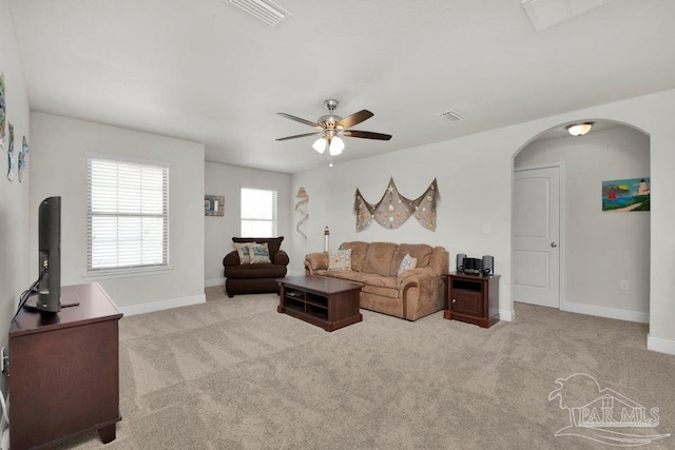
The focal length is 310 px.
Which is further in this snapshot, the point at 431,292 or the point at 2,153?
the point at 431,292

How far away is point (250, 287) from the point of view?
5.11 m

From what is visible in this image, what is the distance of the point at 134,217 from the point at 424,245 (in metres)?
4.16

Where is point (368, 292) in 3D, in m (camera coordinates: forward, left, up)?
(4.29, -0.44, -0.95)

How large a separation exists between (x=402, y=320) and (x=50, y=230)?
3.43m

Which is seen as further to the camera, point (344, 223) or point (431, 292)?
point (344, 223)

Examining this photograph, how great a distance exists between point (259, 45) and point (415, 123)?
2.25 m

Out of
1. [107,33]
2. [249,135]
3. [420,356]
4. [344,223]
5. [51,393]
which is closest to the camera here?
[51,393]

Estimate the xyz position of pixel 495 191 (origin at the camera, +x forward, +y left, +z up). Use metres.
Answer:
(4.05, -2.08, 0.45)

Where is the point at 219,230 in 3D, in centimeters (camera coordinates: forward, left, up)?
(630, 242, -11)

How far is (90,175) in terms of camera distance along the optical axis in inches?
151

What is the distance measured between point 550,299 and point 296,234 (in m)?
5.03

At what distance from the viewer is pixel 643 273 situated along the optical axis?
12.4 feet

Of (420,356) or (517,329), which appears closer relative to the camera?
(420,356)

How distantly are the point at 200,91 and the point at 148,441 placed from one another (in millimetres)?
2758

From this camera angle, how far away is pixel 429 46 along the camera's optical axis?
2178mm

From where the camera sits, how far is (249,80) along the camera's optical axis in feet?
8.84

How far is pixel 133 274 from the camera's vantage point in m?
4.14

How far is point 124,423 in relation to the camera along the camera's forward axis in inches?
72.8

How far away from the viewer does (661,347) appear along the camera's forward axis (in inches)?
114

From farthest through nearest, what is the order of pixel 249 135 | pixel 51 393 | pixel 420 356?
pixel 249 135
pixel 420 356
pixel 51 393

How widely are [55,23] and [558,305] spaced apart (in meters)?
6.10

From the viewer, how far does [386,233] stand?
5.36 meters
